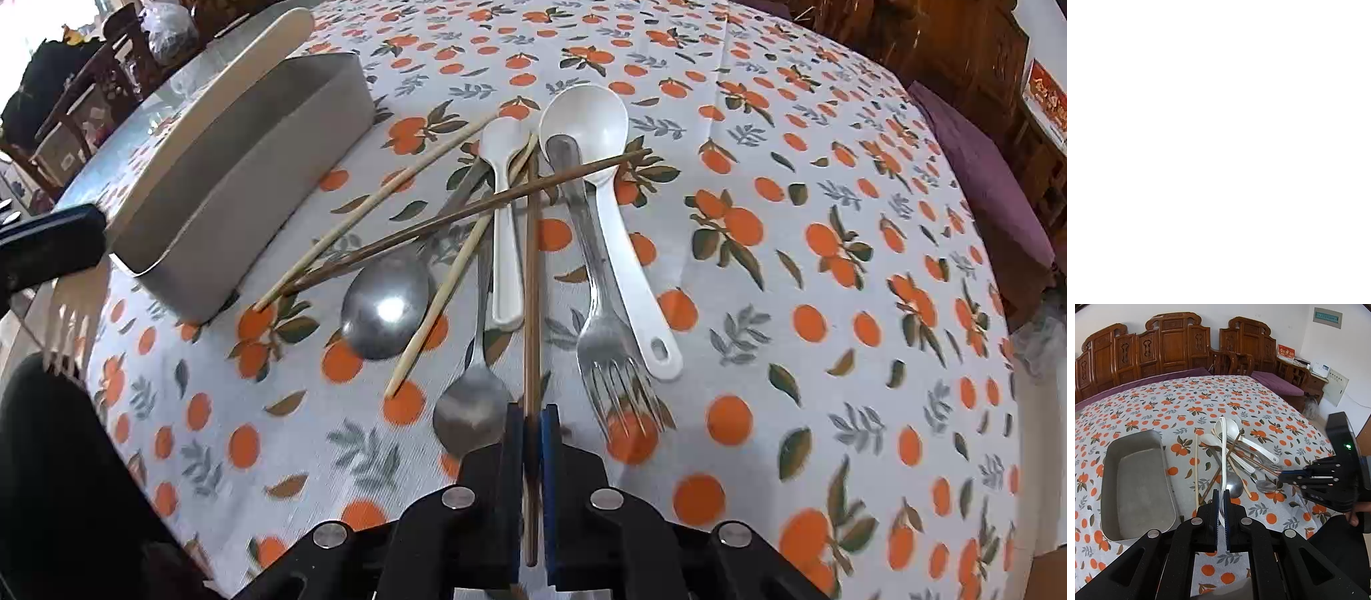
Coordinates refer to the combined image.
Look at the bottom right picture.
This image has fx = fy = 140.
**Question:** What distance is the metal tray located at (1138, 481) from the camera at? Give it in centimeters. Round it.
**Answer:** The depth is 24 centimeters.

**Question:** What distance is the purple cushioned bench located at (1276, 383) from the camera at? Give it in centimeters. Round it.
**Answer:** The depth is 104 centimeters.

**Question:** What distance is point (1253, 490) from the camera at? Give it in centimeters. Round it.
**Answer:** The depth is 26 centimeters.

